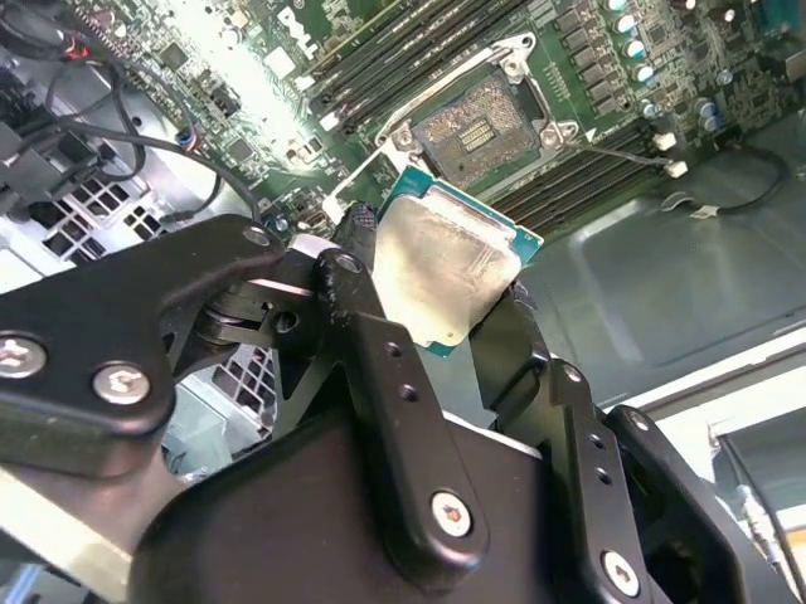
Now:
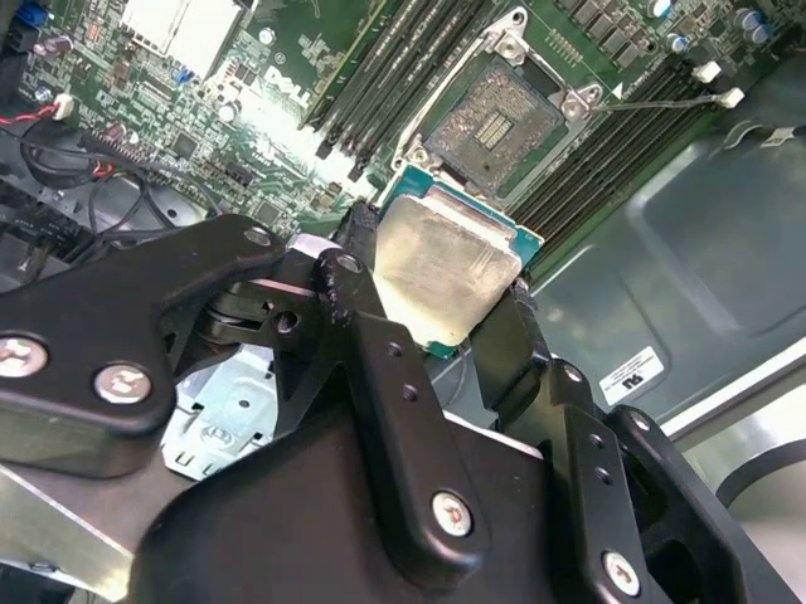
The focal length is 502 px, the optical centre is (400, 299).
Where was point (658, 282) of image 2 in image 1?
[582, 308]
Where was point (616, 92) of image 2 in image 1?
[588, 135]
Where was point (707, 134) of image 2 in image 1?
[648, 194]
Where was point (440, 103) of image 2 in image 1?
[437, 97]
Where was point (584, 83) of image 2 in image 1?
[565, 119]
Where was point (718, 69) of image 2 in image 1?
[673, 142]
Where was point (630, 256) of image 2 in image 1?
[563, 281]
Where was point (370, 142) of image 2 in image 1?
[362, 112]
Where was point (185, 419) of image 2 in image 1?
hidden
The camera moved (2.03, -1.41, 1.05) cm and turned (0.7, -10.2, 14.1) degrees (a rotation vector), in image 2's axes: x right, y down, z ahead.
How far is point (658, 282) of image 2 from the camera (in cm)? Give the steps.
Same point in image 1: (582, 308)
Lens distortion: small
With the camera's turn undone = (582, 308) rotated by (-0.7, 10.2, -14.1) degrees = (687, 255)
Disparity in x = 687 − 658 = 29 px
Pixels from centre = 687 − 400 = 287 px
Depth = (focal length × move right − pixels from centre × move ahead) ÷ disparity = (502 × 2.03 − 287 × 1.05) ÷ 29 = (1019.06 − 301.35) ÷ 29 = 717.71 ÷ 29 = 24.7 cm
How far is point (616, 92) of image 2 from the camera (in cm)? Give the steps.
Same point in image 1: (588, 135)
Lens distortion: small
With the camera's turn undone = (588, 135) rotated by (-0.7, 10.2, -14.1) degrees = (646, 74)
Disparity in x = 646 − 616 = 30 px
Pixels from centre = 646 − 400 = 246 px
Depth = (focal length × move right − pixels from centre × move ahead) ÷ disparity = (502 × 2.03 − 246 × 1.05) ÷ 30 = (1019.06 − 258.3) ÷ 30 = 760.76 ÷ 30 = 25.4 cm
